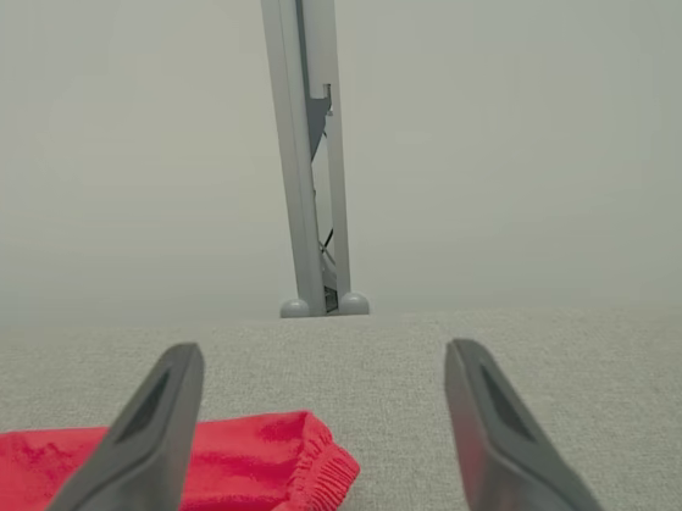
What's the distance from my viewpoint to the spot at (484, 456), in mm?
Roughly 81 millimetres from the viewpoint.

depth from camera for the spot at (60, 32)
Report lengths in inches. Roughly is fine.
25 inches or so.

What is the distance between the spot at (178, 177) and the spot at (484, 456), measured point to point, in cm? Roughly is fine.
My estimate is 68 centimetres.

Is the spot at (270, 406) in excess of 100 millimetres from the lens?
yep

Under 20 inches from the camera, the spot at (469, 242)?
nope

